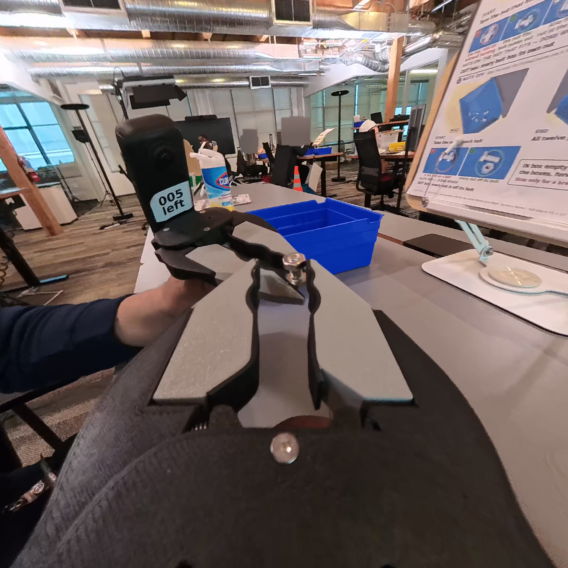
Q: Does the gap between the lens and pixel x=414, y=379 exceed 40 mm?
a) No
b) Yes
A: b) Yes
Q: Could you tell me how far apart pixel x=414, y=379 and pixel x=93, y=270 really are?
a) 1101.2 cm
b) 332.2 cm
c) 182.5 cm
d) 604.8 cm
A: b) 332.2 cm
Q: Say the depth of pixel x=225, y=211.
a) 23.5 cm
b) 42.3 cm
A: a) 23.5 cm
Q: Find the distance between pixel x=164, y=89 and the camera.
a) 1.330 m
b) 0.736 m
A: a) 1.330 m
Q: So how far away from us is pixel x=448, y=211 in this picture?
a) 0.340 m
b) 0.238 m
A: a) 0.340 m
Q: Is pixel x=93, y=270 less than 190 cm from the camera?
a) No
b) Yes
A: a) No
